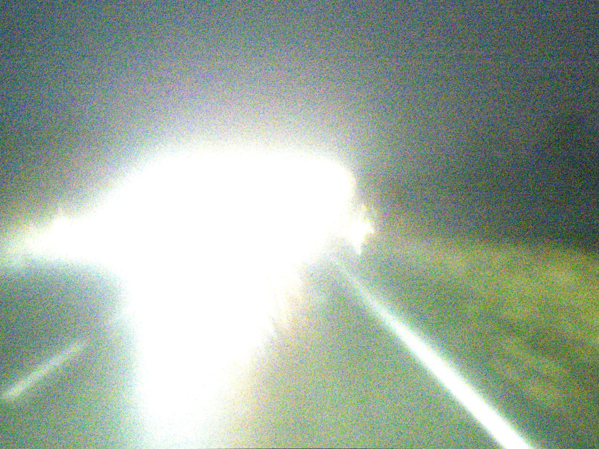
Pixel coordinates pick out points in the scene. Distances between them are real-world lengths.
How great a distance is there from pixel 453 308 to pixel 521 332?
2950mm

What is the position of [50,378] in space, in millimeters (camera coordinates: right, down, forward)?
(-2174, 1341, 11220)

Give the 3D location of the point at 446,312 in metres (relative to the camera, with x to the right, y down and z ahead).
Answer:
(2.07, 1.24, 18.07)

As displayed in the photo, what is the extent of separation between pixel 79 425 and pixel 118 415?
19.4 inches

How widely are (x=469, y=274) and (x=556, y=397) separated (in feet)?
58.0

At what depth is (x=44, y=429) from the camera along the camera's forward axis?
28.4 feet

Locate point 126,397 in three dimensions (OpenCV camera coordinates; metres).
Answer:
(-1.36, 1.36, 10.10)

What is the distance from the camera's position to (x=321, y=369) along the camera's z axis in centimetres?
1184

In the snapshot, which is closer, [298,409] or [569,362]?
[298,409]

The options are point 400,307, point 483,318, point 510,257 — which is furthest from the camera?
point 510,257

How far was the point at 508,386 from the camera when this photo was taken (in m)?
10.5

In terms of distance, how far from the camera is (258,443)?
821 centimetres

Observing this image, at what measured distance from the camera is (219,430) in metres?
8.57

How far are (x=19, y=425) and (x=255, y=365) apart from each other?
144 inches

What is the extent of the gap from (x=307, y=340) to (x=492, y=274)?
13086 mm

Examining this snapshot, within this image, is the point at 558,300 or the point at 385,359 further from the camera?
the point at 558,300

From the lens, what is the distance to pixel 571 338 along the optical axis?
1680 cm

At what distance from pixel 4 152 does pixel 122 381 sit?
121ft

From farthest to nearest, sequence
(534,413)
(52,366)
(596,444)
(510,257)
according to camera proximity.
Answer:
(510,257)
(52,366)
(534,413)
(596,444)

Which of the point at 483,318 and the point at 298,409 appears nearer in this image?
the point at 298,409

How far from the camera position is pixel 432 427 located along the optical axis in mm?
8913

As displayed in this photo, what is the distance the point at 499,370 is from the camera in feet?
39.9

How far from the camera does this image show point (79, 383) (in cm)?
1061
